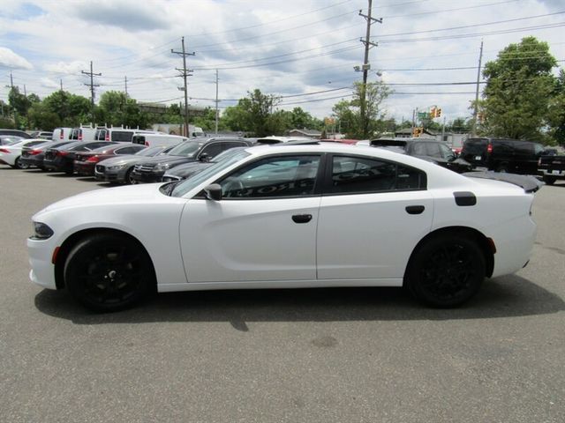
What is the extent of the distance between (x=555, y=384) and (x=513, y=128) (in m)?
33.6

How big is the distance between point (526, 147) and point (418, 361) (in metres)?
18.5

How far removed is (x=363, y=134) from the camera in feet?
91.9

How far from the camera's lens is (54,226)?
3623 millimetres

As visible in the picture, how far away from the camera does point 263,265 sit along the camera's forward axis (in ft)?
12.4

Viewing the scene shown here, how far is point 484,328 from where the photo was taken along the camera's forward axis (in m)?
3.66

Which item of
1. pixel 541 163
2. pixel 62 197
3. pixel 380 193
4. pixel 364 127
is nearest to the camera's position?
pixel 380 193

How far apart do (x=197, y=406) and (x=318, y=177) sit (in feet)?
7.17

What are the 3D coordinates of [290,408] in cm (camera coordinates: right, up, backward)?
(5, -118, -253)

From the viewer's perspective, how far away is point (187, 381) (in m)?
2.79

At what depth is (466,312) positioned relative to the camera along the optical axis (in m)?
3.99

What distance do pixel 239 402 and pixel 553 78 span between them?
178 feet

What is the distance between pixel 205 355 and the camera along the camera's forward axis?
10.2 ft

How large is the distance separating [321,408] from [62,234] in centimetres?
258

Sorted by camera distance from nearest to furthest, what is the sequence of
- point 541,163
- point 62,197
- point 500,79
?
point 62,197, point 541,163, point 500,79

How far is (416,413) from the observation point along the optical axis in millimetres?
2504

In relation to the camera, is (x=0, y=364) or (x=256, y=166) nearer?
(x=0, y=364)

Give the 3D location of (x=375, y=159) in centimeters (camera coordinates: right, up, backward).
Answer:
(88, 50, -399)

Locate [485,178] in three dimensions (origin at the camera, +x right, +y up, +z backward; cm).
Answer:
(228, 37, -473)

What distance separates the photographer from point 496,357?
3172 mm

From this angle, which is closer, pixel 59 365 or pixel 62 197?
pixel 59 365

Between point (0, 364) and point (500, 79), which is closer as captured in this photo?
point (0, 364)

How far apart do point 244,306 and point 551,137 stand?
41.1 metres
